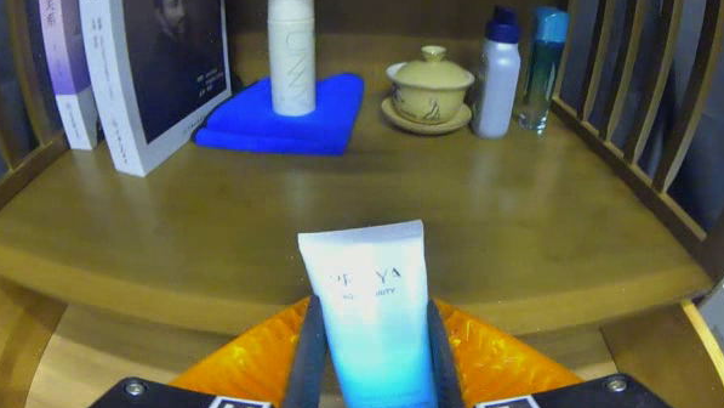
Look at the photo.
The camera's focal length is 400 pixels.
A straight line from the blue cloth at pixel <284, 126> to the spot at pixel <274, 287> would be 176 mm long.
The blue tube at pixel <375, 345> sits 131 mm from the camera.
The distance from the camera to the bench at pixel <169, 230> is 244 mm.
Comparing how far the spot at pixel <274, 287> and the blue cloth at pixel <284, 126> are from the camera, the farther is the blue cloth at pixel <284, 126>.
